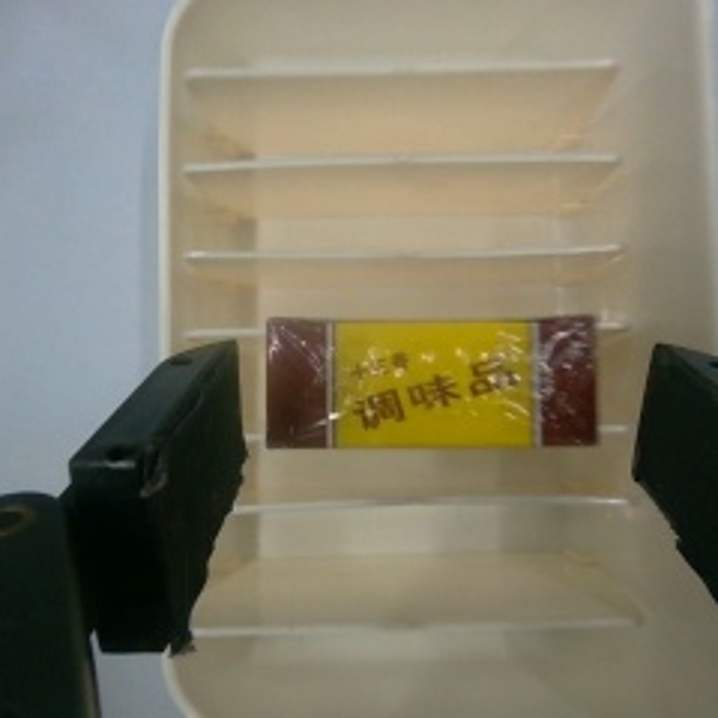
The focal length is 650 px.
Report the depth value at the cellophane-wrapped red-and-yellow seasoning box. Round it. 4 in
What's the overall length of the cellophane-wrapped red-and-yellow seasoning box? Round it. 2 in
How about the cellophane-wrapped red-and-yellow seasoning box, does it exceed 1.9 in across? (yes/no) No
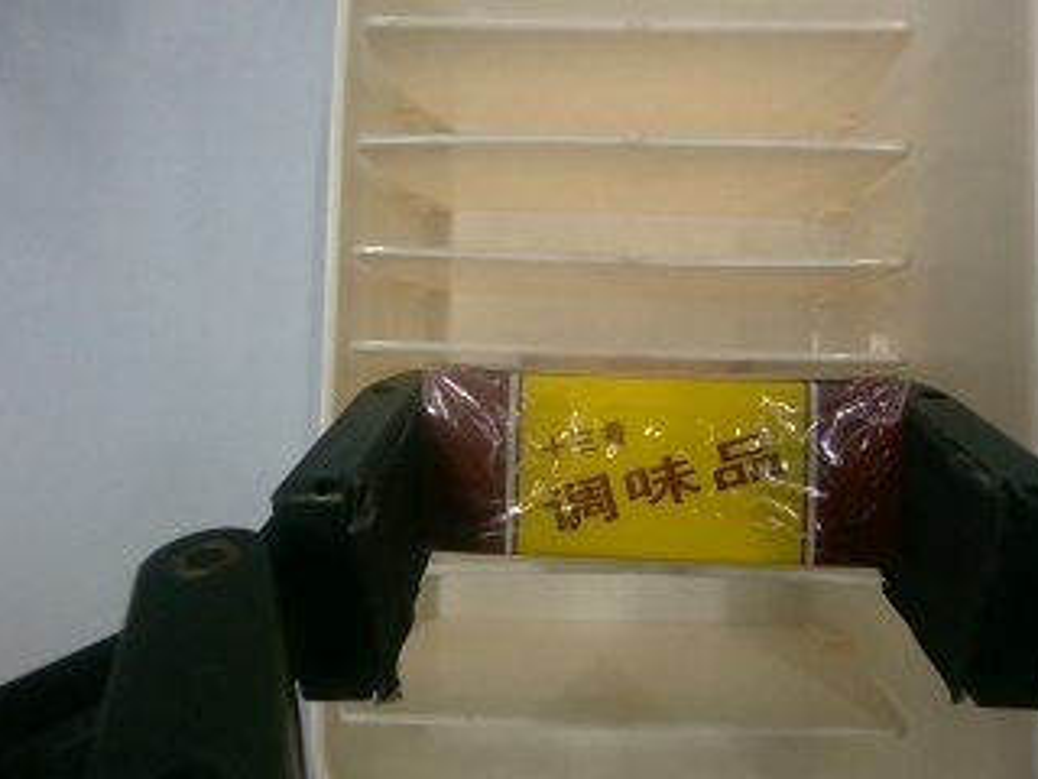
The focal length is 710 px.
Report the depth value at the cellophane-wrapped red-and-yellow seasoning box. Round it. 3 in
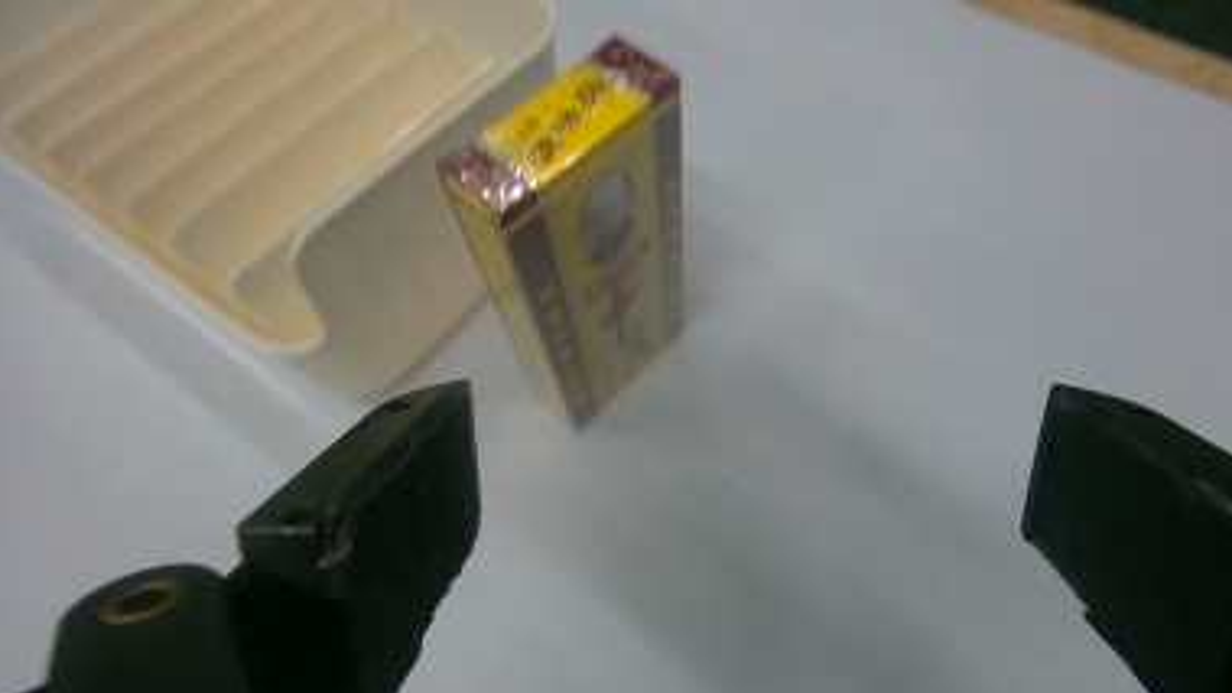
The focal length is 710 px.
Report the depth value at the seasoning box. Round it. 6 in
